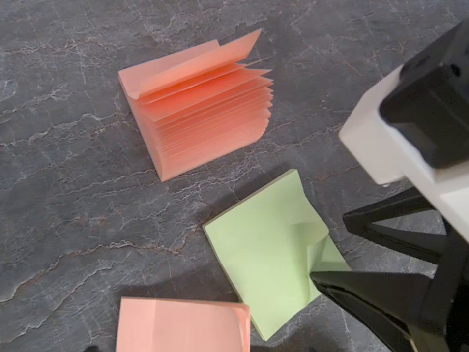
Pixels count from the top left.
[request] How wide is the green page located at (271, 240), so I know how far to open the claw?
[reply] roughly 3.1 in
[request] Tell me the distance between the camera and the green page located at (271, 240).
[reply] roughly 8.8 in
